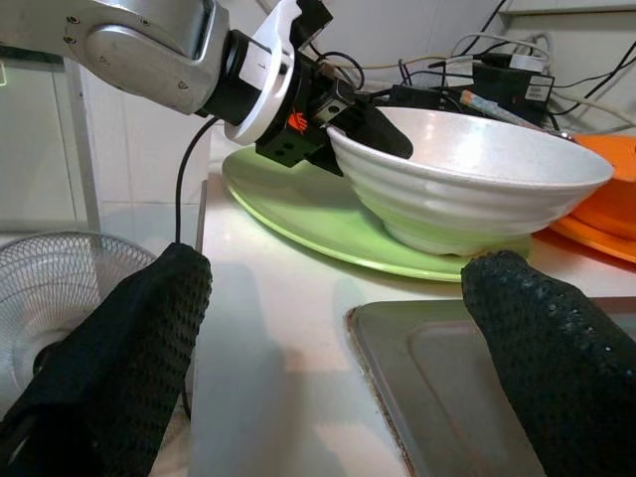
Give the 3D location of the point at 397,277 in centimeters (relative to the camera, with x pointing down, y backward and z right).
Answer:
(2.4, -21.5, 4.5)

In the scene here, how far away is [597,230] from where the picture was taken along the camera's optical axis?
306mm

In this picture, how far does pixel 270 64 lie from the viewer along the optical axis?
0.21m

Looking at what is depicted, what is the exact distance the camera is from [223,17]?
202 millimetres

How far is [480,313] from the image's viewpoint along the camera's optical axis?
92mm

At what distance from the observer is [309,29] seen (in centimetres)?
23.9

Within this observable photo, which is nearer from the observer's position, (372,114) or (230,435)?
(230,435)

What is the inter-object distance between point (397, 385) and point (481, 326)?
6.9 cm

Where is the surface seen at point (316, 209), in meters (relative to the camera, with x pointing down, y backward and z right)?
(-0.017, -0.278, 0.001)

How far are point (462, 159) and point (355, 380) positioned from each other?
0.647 ft

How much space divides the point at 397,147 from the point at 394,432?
0.17m

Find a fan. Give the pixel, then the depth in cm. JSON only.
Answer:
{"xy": [56, 288], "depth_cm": 73.8}

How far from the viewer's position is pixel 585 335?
0.210ft

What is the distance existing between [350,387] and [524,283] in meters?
0.09

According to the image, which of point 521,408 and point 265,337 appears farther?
point 265,337

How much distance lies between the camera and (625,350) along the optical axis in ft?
0.20

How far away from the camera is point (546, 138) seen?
0.843ft

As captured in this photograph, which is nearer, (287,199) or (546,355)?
(546,355)
